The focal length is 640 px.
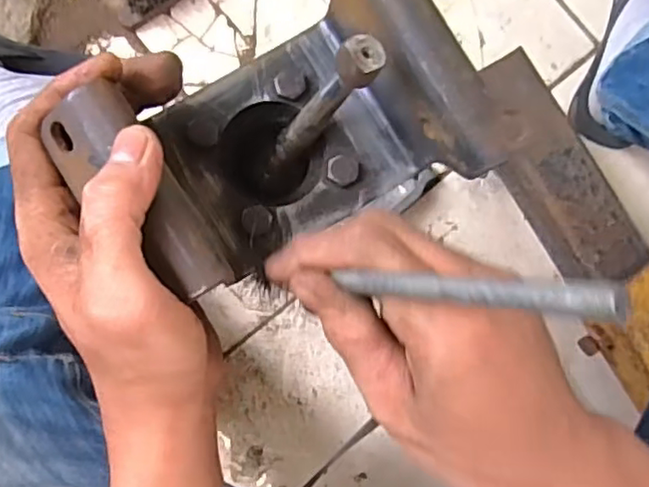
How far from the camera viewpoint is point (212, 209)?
27.3 cm

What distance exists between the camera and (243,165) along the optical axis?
0.298m

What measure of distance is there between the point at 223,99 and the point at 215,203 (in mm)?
46

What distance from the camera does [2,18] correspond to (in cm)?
73.1

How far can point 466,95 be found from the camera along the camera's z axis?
24.1cm

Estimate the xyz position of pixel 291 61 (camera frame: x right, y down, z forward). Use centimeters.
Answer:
(-1.6, -8.1, 28.6)

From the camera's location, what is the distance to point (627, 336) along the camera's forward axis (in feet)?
1.975

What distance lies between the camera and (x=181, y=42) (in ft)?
2.507

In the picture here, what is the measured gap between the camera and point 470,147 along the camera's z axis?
24.3 cm

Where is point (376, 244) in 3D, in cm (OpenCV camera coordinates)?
(1.6, 0.1, 20.6)

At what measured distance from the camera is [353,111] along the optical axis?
0.291m

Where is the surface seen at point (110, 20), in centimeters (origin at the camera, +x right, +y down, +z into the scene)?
(-26.1, -26.8, 75.7)

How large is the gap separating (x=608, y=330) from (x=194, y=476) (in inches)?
19.37

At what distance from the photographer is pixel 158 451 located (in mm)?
223

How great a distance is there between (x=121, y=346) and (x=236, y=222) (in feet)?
0.304

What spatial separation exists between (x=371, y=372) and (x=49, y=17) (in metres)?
0.705

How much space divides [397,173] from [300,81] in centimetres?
5.9
